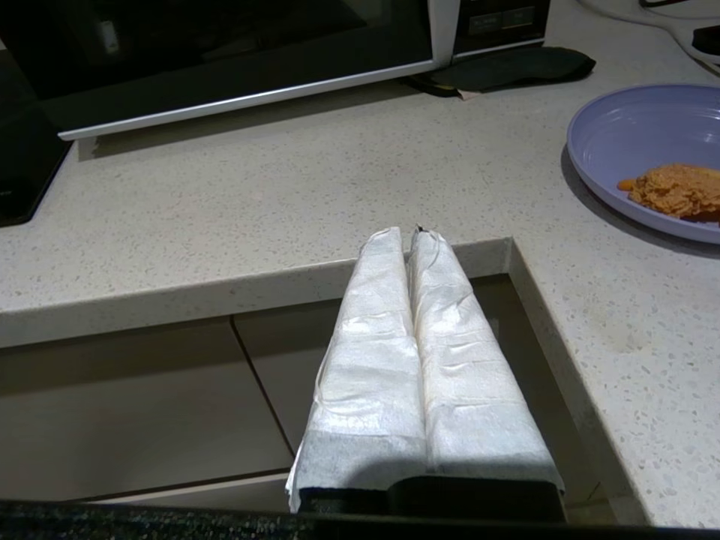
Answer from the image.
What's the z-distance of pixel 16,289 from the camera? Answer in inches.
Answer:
approximately 14.1 in
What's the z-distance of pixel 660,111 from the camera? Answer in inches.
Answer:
approximately 15.7 in
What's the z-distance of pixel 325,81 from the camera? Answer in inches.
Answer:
approximately 18.3 in
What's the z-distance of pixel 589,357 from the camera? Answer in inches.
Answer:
approximately 10.7 in
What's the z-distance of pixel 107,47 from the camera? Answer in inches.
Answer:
approximately 15.9 in
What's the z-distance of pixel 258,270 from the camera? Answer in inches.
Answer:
approximately 13.2 in
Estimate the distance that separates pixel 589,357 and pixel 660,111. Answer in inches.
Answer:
approximately 9.9 in
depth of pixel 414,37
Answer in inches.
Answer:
approximately 18.1 in
